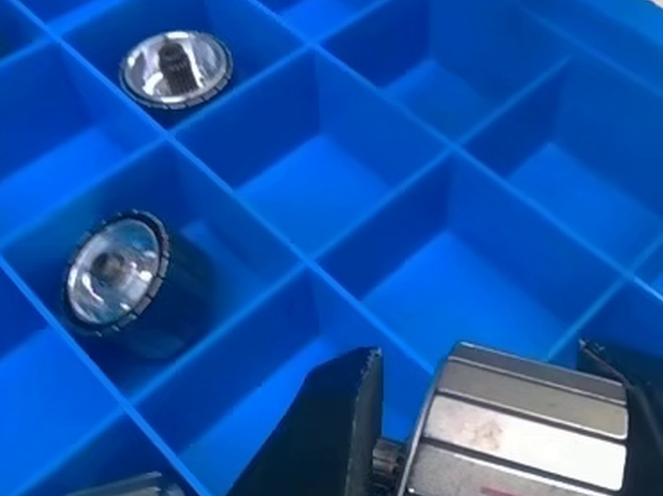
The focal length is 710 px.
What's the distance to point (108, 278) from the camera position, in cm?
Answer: Approx. 18.7 centimetres
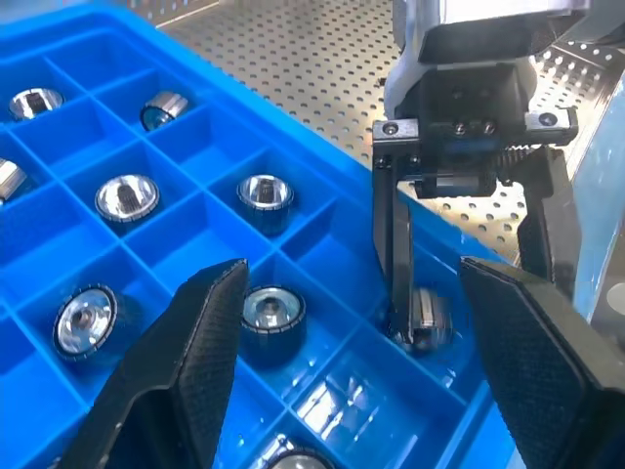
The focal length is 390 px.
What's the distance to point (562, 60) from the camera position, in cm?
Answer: Approx. 44.5 centimetres
